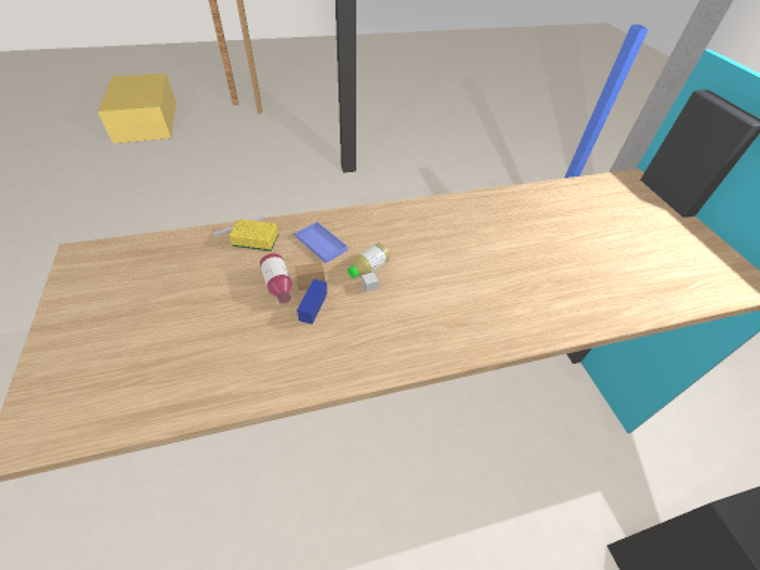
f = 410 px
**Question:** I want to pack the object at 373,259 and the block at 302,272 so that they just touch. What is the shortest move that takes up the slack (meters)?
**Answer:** 0.06m.

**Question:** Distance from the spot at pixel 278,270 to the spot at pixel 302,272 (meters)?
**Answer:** 0.06m.

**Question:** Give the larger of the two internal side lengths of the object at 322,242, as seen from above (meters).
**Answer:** 0.13m.

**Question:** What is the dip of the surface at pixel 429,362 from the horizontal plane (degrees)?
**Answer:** 0 degrees.

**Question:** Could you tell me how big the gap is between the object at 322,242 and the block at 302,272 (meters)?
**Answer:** 0.05m.

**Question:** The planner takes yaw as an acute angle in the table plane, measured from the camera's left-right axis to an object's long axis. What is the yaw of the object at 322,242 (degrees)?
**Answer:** 47 degrees.

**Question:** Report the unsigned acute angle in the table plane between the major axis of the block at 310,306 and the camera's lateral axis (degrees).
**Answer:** 74 degrees.

